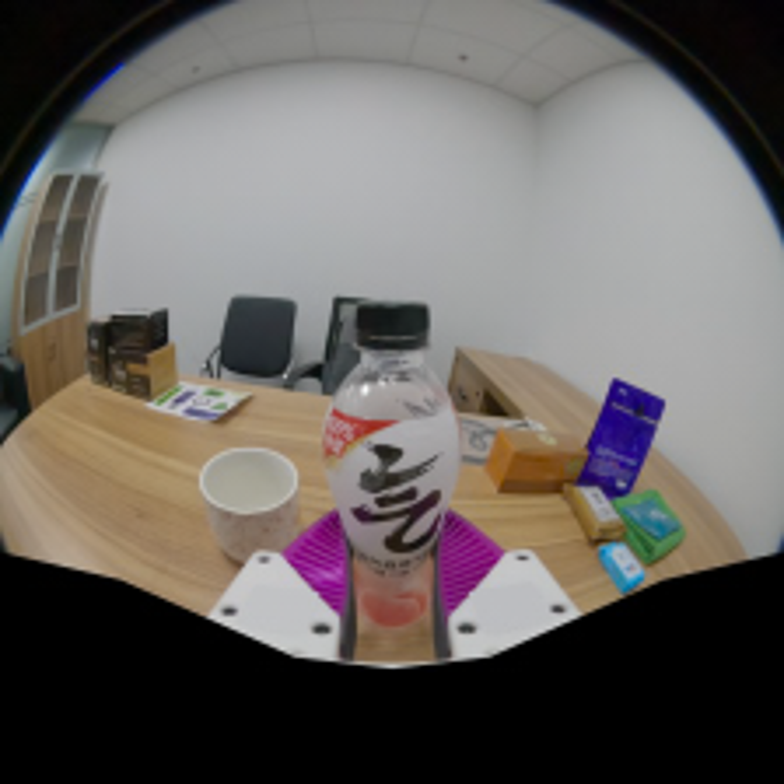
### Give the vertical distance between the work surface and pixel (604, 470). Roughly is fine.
4 centimetres.

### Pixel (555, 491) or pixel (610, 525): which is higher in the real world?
Pixel (610, 525).

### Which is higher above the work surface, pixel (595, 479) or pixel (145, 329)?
Pixel (145, 329).

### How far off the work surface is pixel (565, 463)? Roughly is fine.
5 centimetres.

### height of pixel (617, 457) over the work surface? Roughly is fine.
7 centimetres.

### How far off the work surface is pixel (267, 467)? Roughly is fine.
7 centimetres.

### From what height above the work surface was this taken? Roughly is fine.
26 centimetres.

